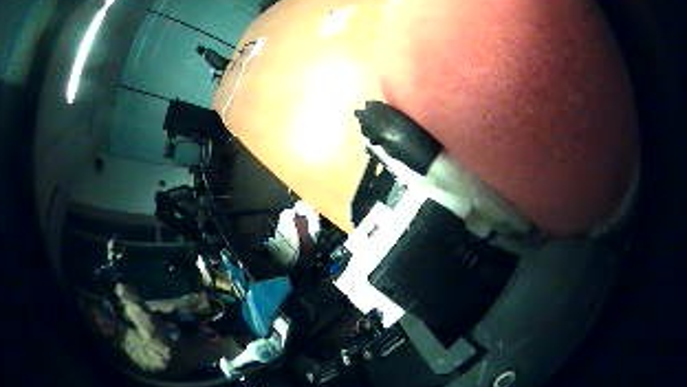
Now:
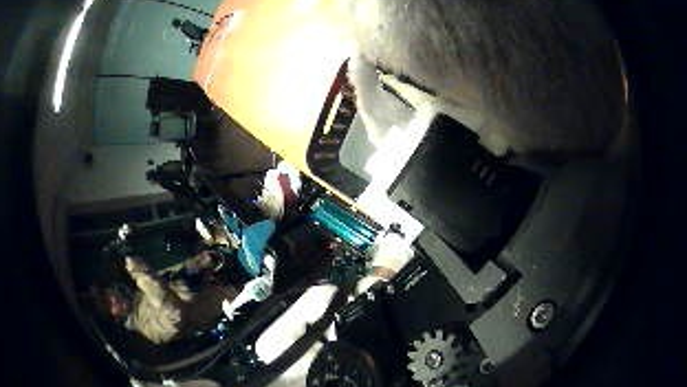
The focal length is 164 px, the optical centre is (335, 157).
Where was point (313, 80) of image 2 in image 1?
[348, 108]
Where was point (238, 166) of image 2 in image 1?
[253, 201]
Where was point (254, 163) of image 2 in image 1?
[269, 200]
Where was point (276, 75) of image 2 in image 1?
[301, 104]
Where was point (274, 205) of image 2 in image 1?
[287, 249]
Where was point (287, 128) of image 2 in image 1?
[313, 166]
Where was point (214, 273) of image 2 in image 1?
[212, 324]
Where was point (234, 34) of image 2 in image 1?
[254, 63]
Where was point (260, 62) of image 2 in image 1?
[283, 90]
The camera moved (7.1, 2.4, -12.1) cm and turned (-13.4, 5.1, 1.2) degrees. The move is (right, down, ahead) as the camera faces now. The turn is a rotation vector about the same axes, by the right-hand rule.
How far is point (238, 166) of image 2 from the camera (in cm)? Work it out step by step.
In image 1: (253, 201)
Lens distortion: too large to triangulate
Depth by eye ≈ 237.0 cm
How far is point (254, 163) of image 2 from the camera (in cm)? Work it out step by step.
In image 1: (269, 200)
Lens distortion: small
With the camera's turn undone = (269, 200) rotated by (13.4, -5.1, -1.2) degrees = (254, 163)
Parallax in x = 254 - 254 = 0 px, too small to triangulate
Depth by eye ≈ 213.3 cm
